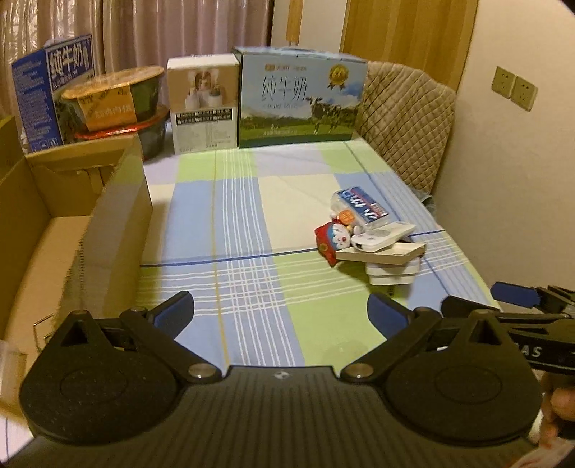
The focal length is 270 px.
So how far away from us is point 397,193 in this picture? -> Approximately 47.5 cm.
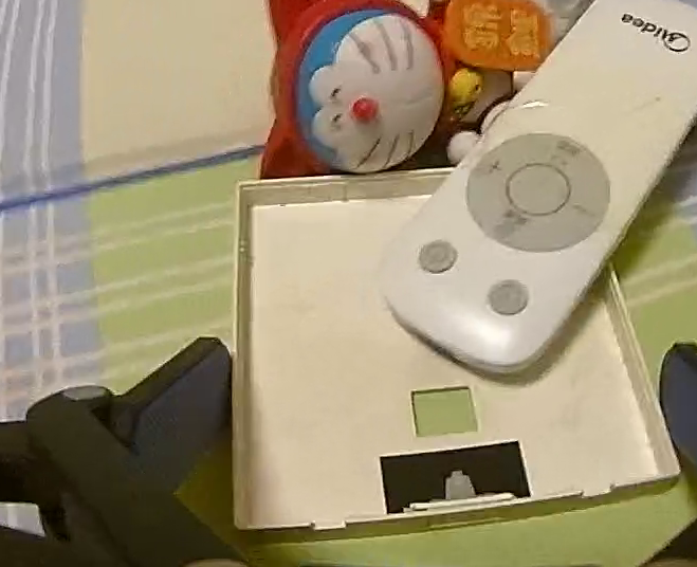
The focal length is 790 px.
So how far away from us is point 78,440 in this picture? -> Approximately 9.2 cm.
